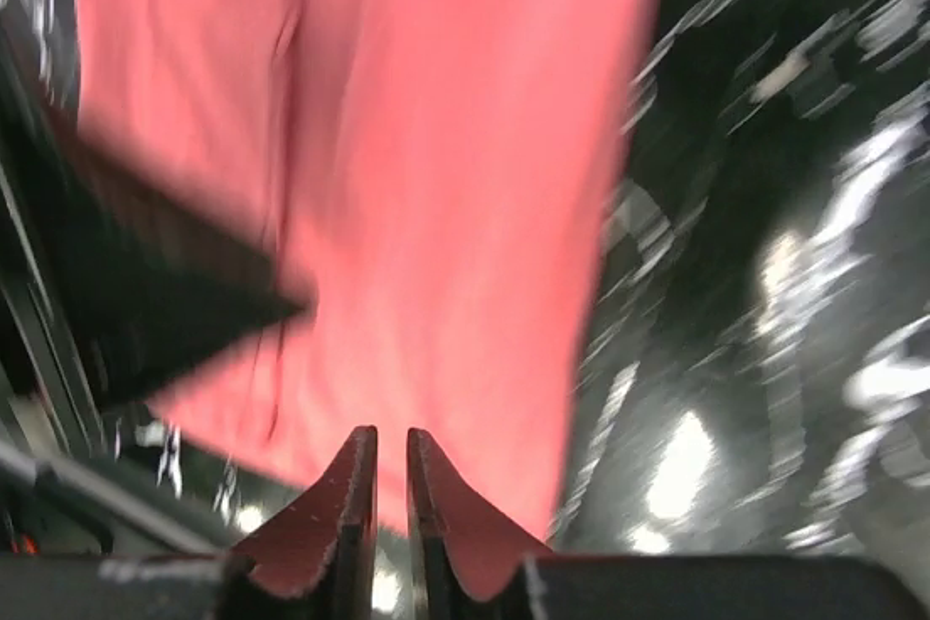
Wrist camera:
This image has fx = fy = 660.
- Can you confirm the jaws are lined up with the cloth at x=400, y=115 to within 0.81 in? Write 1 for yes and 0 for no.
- 1
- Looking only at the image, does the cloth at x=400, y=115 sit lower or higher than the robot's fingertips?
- higher
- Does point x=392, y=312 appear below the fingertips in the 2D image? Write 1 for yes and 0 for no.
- 0
